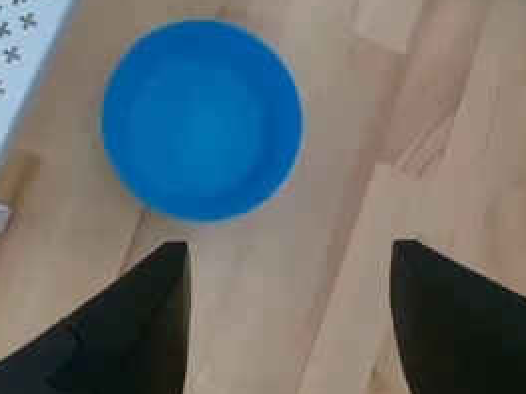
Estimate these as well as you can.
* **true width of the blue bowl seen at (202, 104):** 0.121 m
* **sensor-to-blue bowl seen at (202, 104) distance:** 0.426 m
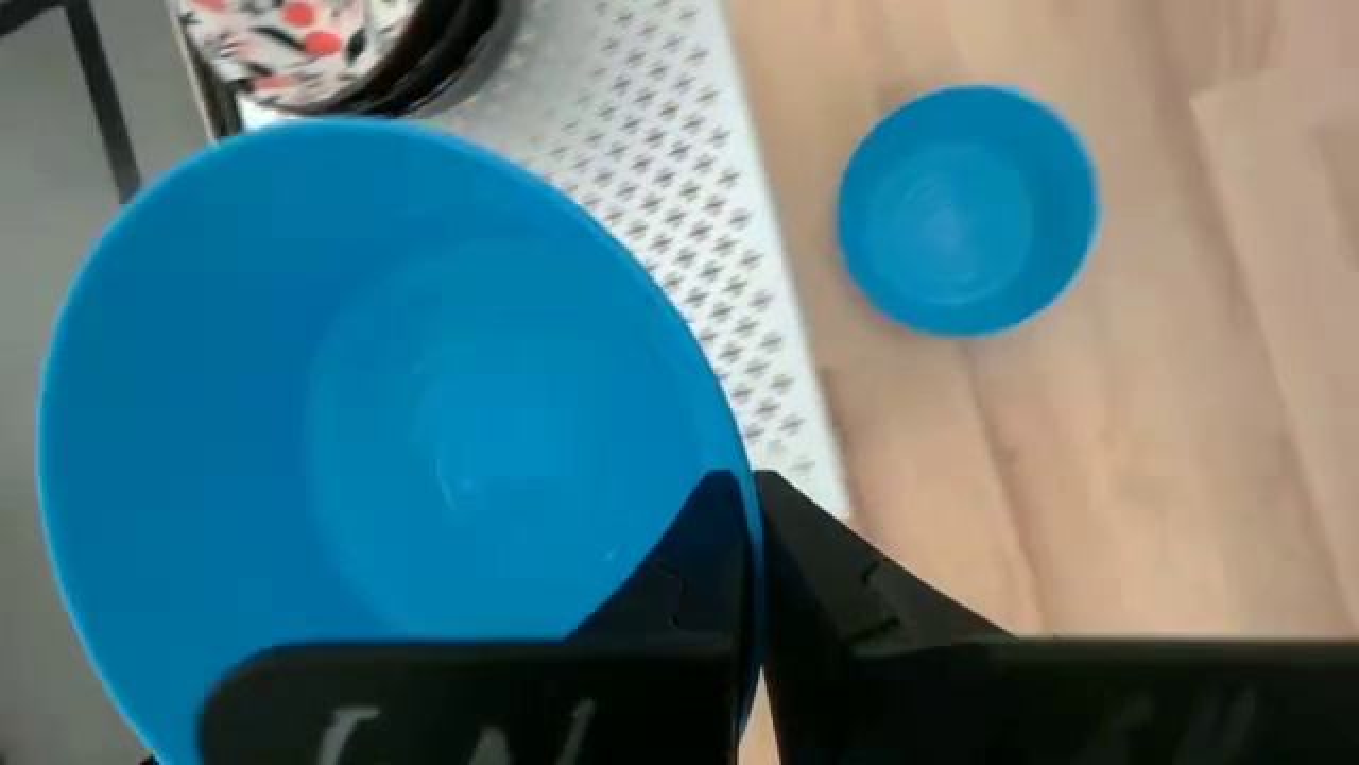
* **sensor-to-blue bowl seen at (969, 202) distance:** 0.366 m
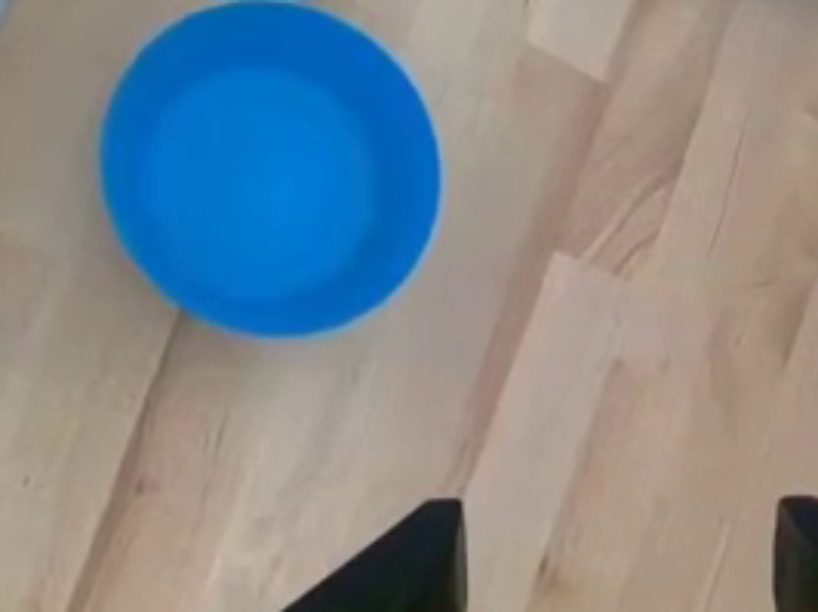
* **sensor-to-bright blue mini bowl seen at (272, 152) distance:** 0.395 m
